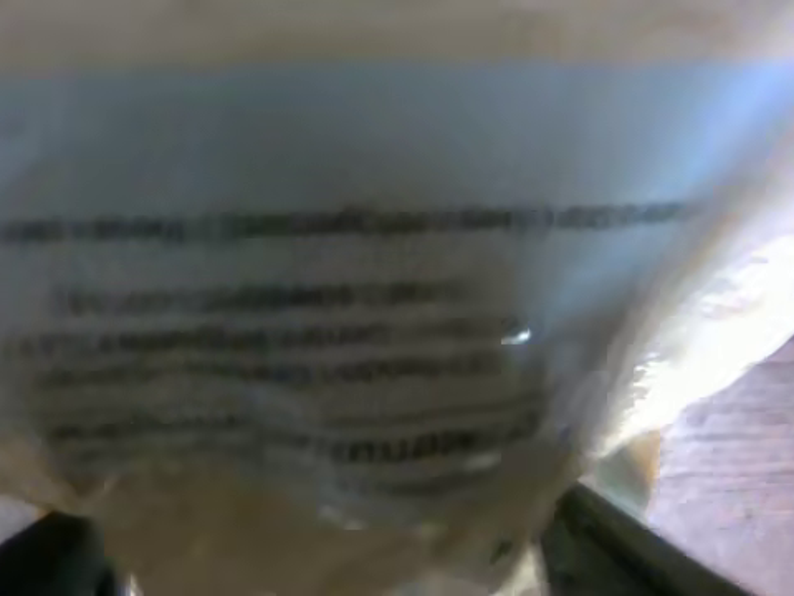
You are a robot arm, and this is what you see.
measured fingertip distance to the beige crinkled plastic pouch: 45 mm
